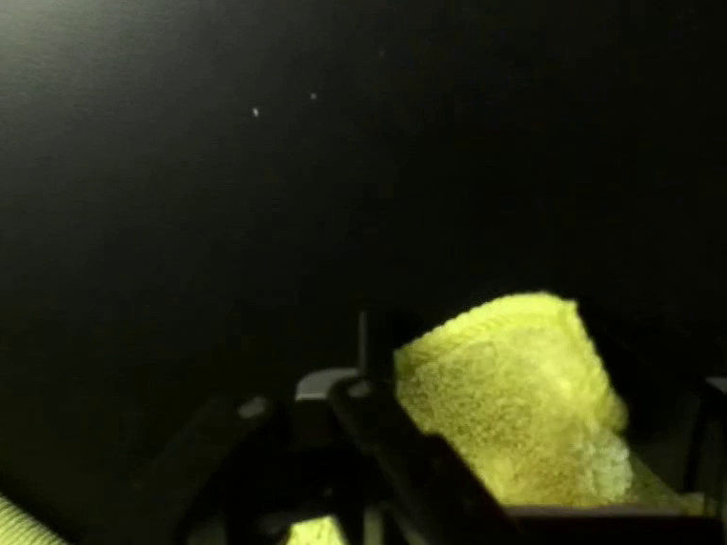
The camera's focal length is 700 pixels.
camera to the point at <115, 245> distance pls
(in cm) Approximately 17.8 cm
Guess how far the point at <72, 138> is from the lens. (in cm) Approximately 17.3 cm
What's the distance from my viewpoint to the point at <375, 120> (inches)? Approximately 6.4 in
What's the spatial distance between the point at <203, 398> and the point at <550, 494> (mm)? Approximately 90 mm
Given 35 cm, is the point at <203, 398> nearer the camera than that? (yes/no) Yes
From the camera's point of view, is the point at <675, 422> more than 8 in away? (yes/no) No
